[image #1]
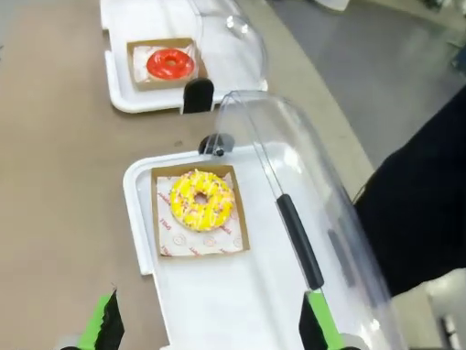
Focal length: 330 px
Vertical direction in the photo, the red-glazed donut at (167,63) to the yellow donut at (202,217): down.
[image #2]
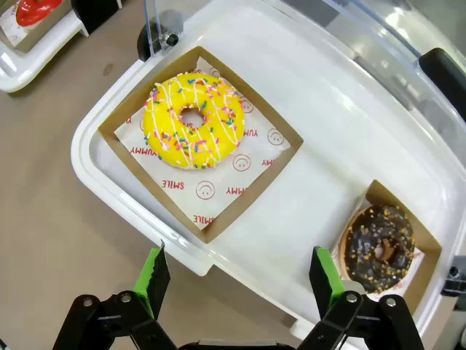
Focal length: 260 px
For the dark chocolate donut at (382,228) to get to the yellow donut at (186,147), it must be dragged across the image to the left.
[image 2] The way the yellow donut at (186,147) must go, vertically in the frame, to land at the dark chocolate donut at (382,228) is down.
